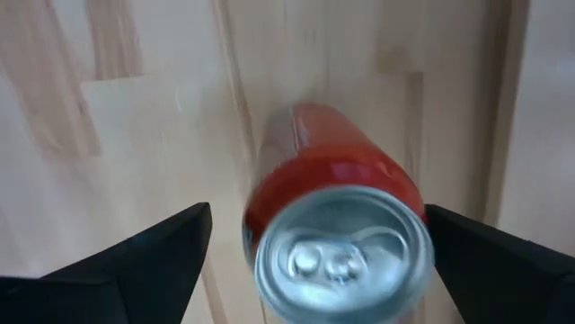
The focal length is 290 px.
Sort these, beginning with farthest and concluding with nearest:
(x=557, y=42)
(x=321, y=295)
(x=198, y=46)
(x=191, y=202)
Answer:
(x=191, y=202) → (x=198, y=46) → (x=557, y=42) → (x=321, y=295)

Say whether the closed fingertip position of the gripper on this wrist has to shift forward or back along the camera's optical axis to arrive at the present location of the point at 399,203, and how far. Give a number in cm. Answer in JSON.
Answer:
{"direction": "back", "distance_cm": 2.2}

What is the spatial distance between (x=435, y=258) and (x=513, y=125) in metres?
0.11

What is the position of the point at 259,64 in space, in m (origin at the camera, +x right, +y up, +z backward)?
(-0.019, 0.063, -0.182)

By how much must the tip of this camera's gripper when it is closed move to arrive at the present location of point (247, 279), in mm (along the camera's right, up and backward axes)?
(-46, -77, -135)

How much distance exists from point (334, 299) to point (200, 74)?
15.3 centimetres

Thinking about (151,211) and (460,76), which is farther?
(151,211)

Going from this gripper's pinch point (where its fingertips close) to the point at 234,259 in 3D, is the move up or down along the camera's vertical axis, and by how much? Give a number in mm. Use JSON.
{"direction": "down", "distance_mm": 58}

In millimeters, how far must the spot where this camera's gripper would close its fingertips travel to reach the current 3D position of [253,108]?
106

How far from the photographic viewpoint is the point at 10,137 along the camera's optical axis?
0.20 metres

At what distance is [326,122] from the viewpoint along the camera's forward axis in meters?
0.16

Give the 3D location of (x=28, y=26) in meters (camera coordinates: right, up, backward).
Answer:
(-0.156, 0.082, -0.172)

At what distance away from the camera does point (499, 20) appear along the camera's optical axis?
0.17m

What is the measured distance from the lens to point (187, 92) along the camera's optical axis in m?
0.19

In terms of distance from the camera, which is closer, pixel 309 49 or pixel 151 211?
pixel 309 49

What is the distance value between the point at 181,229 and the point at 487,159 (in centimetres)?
21.3

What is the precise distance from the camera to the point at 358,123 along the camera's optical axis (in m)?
0.20

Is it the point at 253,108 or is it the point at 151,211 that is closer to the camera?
the point at 253,108

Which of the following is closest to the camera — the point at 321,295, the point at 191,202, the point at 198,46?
the point at 321,295

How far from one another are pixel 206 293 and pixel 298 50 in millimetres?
209

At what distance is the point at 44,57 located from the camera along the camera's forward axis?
178 millimetres

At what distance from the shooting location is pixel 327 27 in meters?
0.17

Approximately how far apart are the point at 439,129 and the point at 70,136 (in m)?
0.25

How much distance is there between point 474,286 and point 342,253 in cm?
3.7

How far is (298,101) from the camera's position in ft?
0.63

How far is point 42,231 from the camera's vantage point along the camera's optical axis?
0.22 m

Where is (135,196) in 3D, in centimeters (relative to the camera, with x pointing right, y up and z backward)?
(-11.5, -2.3, -21.4)
